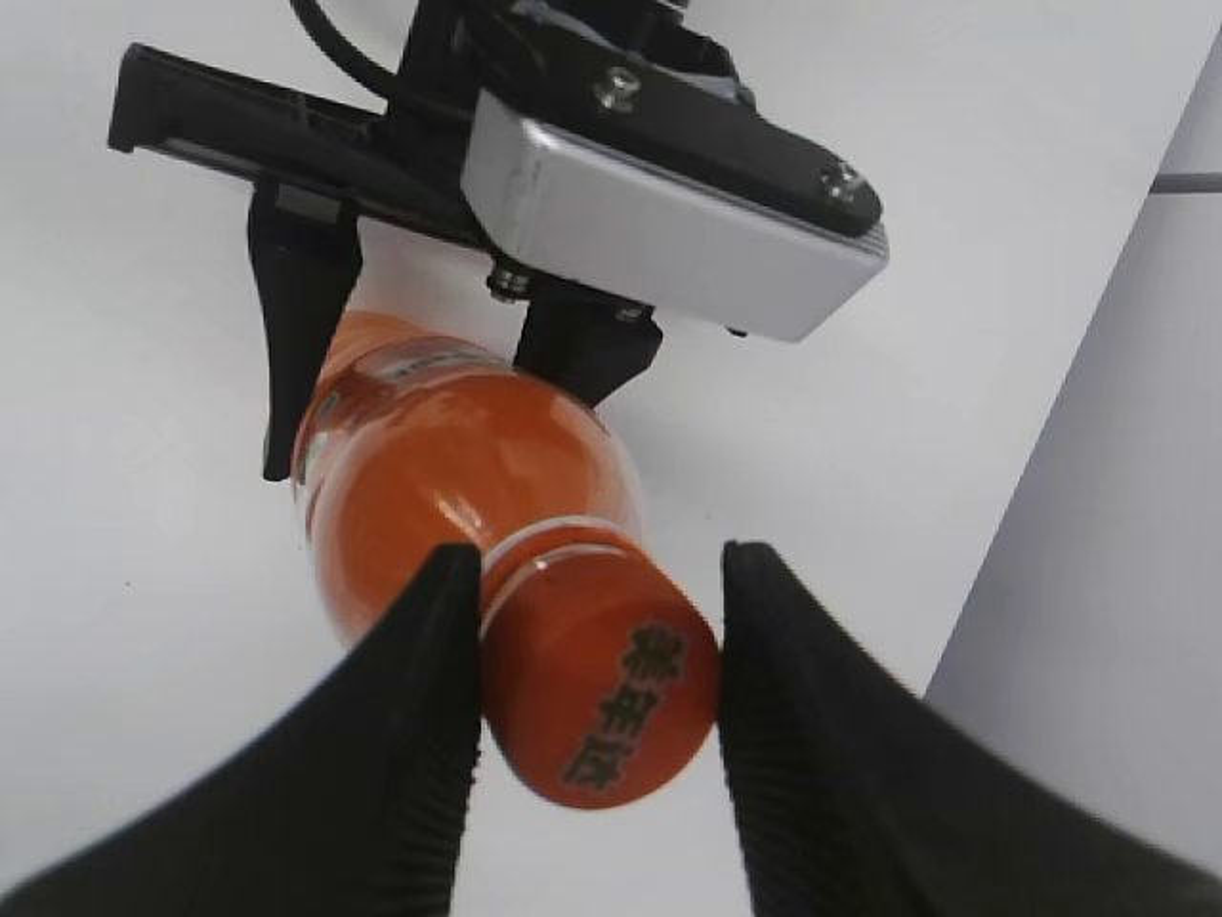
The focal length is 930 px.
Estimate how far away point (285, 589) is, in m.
0.322
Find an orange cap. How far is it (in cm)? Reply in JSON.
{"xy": [600, 658], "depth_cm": 10.2}
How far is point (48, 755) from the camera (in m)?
0.301
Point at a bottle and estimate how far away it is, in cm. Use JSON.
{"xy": [430, 444], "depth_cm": 14.6}
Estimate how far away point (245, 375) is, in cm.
30.7
